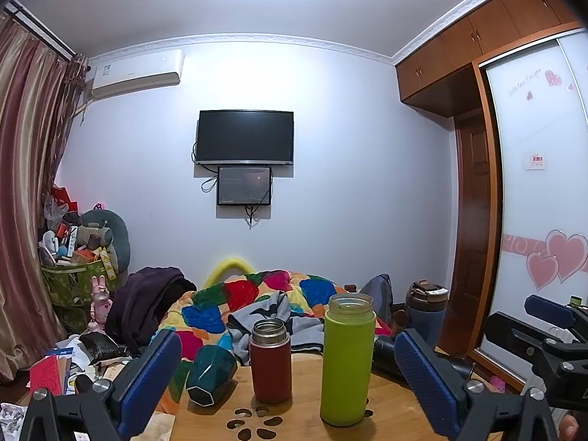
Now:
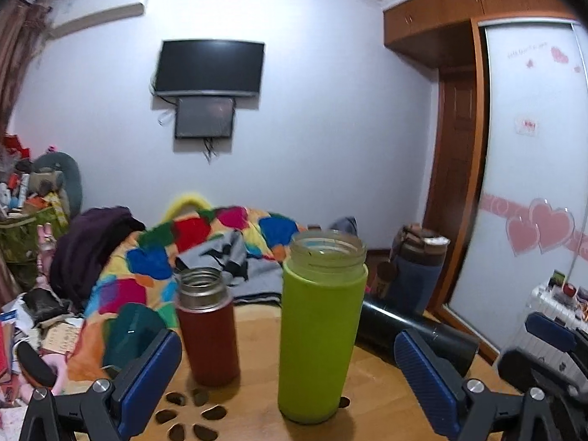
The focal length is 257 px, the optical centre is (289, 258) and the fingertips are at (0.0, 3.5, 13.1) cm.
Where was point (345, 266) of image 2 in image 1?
[361, 312]
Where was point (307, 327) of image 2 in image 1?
[339, 351]
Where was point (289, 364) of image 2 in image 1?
[327, 385]
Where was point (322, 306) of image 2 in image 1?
[348, 337]
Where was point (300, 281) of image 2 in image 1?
[334, 323]
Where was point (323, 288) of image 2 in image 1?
[348, 326]
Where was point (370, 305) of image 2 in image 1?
[389, 344]
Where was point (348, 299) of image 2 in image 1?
[364, 332]
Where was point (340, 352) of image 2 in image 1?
[362, 371]
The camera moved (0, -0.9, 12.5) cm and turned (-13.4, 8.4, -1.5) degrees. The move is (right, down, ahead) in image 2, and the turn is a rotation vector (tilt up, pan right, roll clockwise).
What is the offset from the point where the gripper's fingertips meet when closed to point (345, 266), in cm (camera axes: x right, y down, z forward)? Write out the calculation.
In image 1: (361, 312)
Lens distortion: too large to triangulate
Depth by eye ~ 16.3 cm
Right of the camera = (x - centre x) * depth / focal length = (345 - 289) * 16.3 / 257 = 3.6 cm
Down from the camera = (y - centre y) * depth / focal length = (266 - 258) * 16.3 / 257 = 0.5 cm
Offset = (right, down, depth) - fingertips = (3.6, 0.5, 16.3) - (0.0, 3.5, 13.1) = (3.6, -3.0, 3.2) cm
Between the fingers? no
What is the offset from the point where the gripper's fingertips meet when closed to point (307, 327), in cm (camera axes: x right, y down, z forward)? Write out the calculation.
In image 1: (339, 351)
Lens distortion: too large to triangulate
Depth by eye ~ 17.4 cm
Right of the camera ~ 1.3 cm
Down from the camera ~ 4.8 cm
Offset = (right, down, depth) - fingertips = (1.3, 4.8, 17.4) - (0.0, 3.5, 13.1) = (1.3, 1.3, 4.3) cm
Between the fingers? no
